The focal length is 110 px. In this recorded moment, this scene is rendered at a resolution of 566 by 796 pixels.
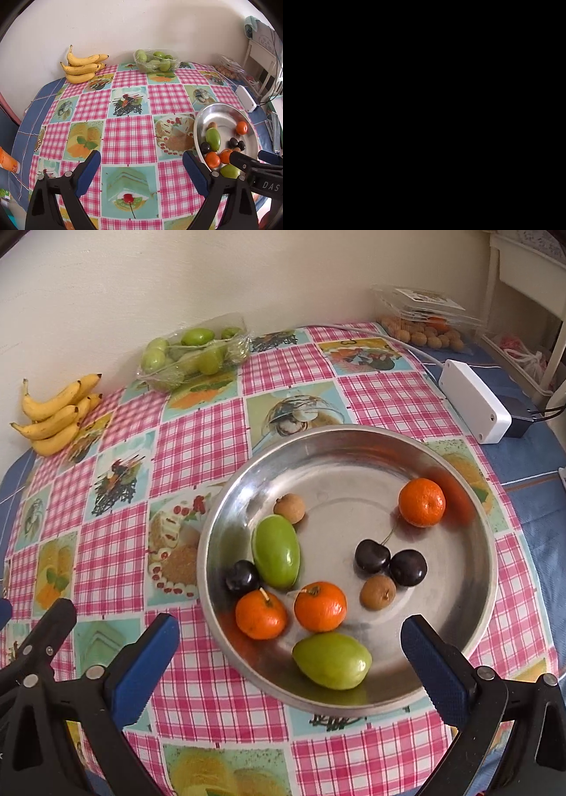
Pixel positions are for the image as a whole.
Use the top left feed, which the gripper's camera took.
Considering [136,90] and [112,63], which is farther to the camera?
[112,63]

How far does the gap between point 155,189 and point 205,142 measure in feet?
0.483

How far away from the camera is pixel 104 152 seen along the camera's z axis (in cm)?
23.5

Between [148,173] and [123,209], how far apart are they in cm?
9.4

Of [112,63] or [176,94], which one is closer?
[176,94]

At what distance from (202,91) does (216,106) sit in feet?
0.320

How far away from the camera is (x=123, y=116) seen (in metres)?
0.289

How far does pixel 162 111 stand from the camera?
29.0cm

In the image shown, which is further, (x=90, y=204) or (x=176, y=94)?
(x=176, y=94)

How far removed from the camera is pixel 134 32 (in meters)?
0.361

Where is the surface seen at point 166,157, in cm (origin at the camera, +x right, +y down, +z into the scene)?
(5.5, 7.7, 22.0)

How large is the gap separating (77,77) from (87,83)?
0.202 ft

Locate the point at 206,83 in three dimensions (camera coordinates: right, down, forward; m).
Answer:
(0.260, -0.151, 0.353)

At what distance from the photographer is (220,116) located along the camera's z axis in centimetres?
26.3

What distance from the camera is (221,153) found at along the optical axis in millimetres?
191

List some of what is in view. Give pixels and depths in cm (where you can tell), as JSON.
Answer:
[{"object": "bowl", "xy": [219, 113], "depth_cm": 26.4}, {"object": "orange tube", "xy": [7, 162]}]

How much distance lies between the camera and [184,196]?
0.167m

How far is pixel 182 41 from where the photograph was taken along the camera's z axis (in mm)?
387
